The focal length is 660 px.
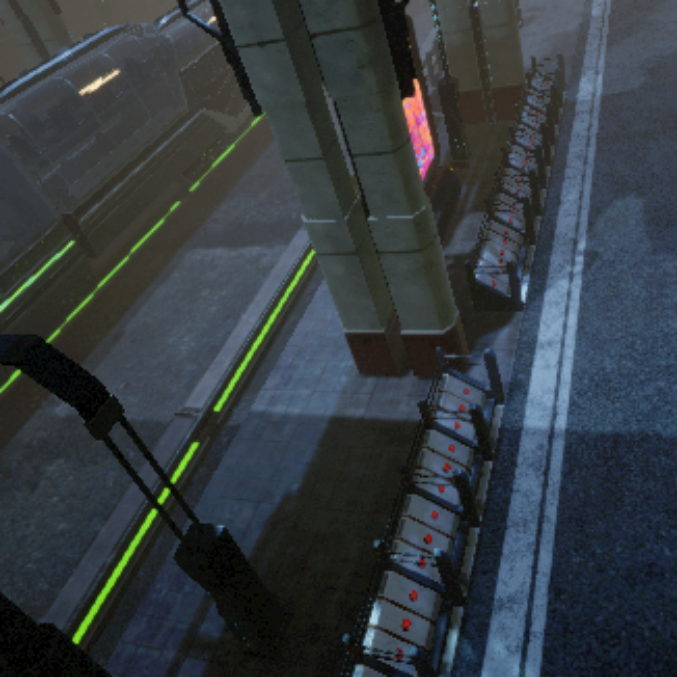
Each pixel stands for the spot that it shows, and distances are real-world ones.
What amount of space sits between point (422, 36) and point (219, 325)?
69.8 feet

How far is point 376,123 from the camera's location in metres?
9.23

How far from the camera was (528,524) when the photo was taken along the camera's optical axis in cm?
983

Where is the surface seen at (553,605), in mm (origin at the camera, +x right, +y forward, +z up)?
(2894, 8884, -3489)

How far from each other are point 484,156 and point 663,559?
12.6 meters

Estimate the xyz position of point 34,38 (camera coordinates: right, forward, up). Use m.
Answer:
(-10.46, 23.56, 10.57)

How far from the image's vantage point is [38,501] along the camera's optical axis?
593 inches

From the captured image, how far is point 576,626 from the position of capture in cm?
861

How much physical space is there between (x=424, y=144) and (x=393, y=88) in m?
7.52

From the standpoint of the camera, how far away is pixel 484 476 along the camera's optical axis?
10.6 metres

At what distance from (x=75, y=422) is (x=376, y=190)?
10.3 metres

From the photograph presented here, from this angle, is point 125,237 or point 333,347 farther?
point 125,237

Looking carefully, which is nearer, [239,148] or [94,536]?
[94,536]

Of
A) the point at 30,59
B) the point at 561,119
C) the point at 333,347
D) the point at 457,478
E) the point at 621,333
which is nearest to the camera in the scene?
the point at 457,478

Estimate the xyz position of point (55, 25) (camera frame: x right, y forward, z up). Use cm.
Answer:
(-958, 2306, 1082)

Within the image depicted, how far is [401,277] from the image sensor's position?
1104cm

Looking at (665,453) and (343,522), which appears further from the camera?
(343,522)

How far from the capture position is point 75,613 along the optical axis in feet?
38.5

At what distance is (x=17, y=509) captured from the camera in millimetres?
15066

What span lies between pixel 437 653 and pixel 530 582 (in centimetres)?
157

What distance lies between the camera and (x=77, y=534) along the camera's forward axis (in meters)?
14.0

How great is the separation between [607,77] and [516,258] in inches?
401

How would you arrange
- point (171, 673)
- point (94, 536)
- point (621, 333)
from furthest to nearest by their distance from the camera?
1. point (94, 536)
2. point (621, 333)
3. point (171, 673)
